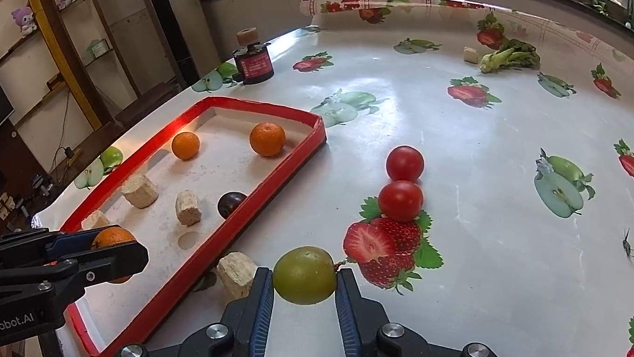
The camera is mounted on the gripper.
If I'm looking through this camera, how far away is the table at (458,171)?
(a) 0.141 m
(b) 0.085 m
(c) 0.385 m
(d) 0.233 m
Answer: (d)
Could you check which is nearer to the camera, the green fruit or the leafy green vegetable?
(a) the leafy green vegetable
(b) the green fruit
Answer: (b)
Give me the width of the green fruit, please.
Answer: 0.027 m
